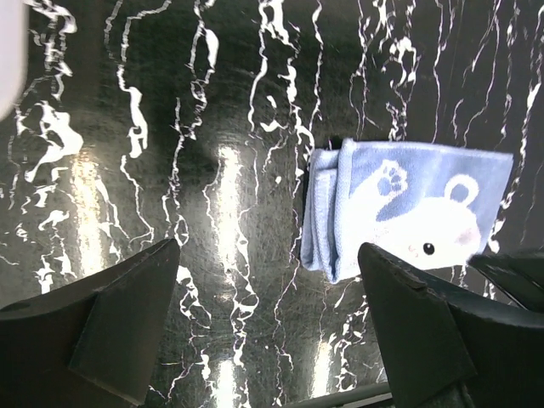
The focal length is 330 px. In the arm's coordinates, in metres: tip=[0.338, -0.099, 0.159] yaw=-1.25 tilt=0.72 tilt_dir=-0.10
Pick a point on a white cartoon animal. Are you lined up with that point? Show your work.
White cartoon animal: pixel (437, 235)
Going straight down, the gripper lands at: (212, 192)
Gap right in the picture ≈ 0.239 m
Gap up in the picture ≈ -0.055 m
Picture right, in the arm's axes = (cos(yaw), sin(yaw)) = (cos(-1.25), sin(-1.25)) = (0.315, -0.949)
Picture up, in the arm's axes = (-sin(yaw), cos(yaw)) = (0.949, 0.315)
Move = gap right · picture right + gap up · picture up = 0.239 · (0.315, -0.949) + (-0.055) · (0.949, 0.315) = (0.023, -0.244) m
Target = tip + move = (0.338, -0.099) + (0.023, -0.244) = (0.361, -0.343) m
Distance to move = √(0.023² + (-0.244)²) = 0.245 m
Lined up (within 0.02 m)? 0.245 ≥ 0.02, so no
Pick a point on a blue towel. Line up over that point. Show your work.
Blue towel: pixel (422, 200)
Going straight down, the gripper lands at: (212, 192)
Gap right in the picture ≈ 0.210 m
Gap up in the picture ≈ -0.014 m
Picture right, in the arm's axes = (cos(yaw), sin(yaw)) = (cos(-1.25), sin(-1.25)) = (0.315, -0.949)
Picture up, in the arm's axes = (-sin(yaw), cos(yaw)) = (0.949, 0.315)
Move = gap right · picture right + gap up · picture up = 0.210 · (0.315, -0.949) + (-0.014) · (0.949, 0.315) = (0.053, -0.204) m
Target = tip + move = (0.338, -0.099) + (0.053, -0.204) = (0.391, -0.303) m
Distance to move = √(0.053² + (-0.204)²) = 0.211 m
Lined up before moving (within 0.02 m)? 0.211 ≥ 0.02, so no
